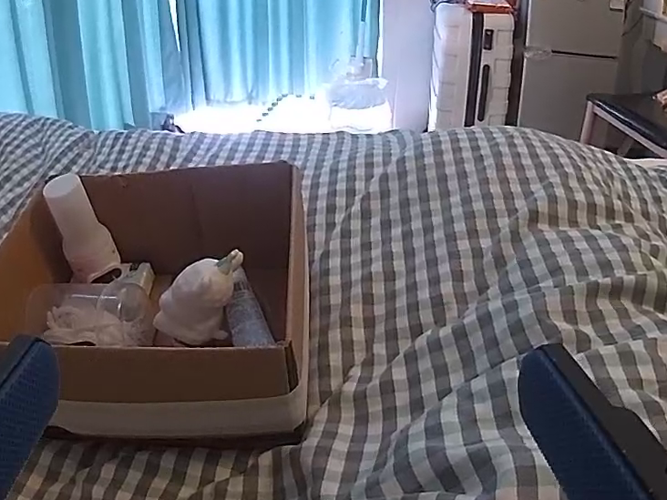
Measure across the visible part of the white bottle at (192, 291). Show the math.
Physical span: about 4.2 cm
Endpoints: (170, 286), (227, 301)
Span in the image = sqrt((227 - 170)^2 + (301 - 286)^2) = 59 px
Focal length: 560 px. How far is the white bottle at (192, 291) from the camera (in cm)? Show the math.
Depth = focal length * physical span / span in the image = 560 * 4.2 / 59 = 39.9 cm
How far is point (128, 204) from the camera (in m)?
0.463
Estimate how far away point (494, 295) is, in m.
0.380
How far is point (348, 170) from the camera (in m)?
0.576
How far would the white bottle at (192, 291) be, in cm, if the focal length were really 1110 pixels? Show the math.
Depth = focal length * physical span / span in the image = 1110 * 4.2 / 59 = 79.0 cm
